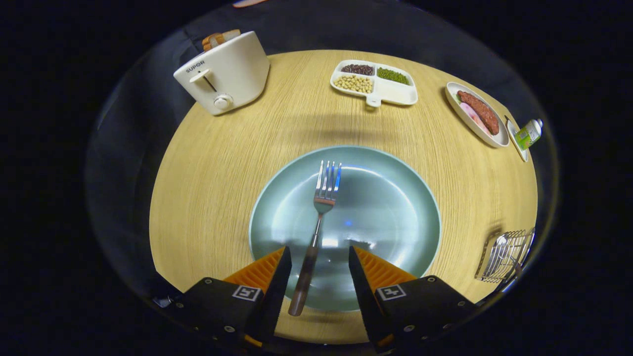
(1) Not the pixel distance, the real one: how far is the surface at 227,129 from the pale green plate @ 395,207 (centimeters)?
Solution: 29.9 cm
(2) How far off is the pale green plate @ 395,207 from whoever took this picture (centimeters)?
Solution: 17.0 cm
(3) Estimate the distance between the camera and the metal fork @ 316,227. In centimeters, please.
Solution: 17.0 cm
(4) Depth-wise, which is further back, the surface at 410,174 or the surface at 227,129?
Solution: the surface at 227,129
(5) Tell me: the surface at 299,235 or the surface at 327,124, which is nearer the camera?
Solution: the surface at 299,235
